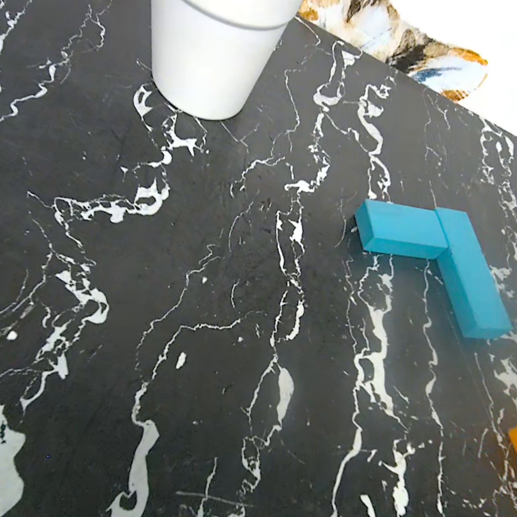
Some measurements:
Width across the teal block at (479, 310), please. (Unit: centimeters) 3.1 centimeters.
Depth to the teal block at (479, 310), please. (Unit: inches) 10.4 inches.
